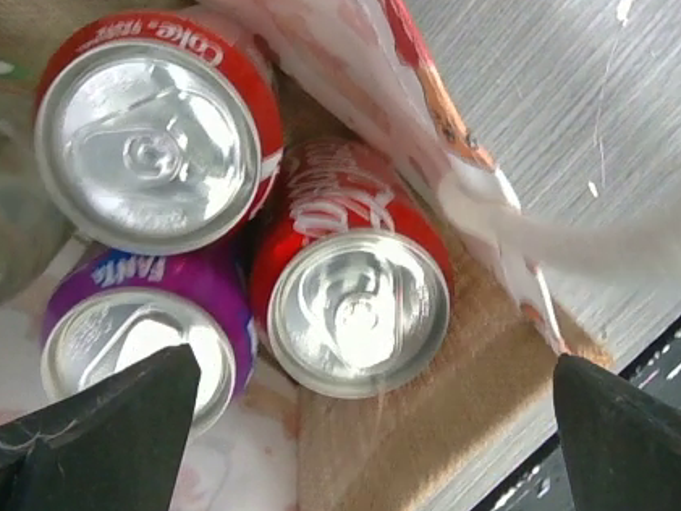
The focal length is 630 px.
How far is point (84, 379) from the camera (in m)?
0.180
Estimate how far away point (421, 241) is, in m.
0.182
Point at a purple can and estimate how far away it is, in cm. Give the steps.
Position in the image: (126, 306)
Edge pixels: (42, 338), (254, 338)
Apparent span = 254 − 42 = 212 px
Physical span ≈ 5.9 cm
Depth = focal length × physical span / apparent span = 630 × 5.9 / 212 = 17.5 cm
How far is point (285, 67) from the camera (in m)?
0.255
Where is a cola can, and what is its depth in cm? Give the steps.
Position in the image: (353, 269)
Edge pixels: (259, 241), (448, 303)
Apparent span = √((448 − 259)² + (303 − 241)²) = 199 px
Physical span ≈ 5.9 cm
Depth = focal length × physical span / apparent span = 630 × 5.9 / 199 = 18.7 cm
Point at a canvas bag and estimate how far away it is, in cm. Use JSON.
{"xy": [324, 2], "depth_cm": 17.4}
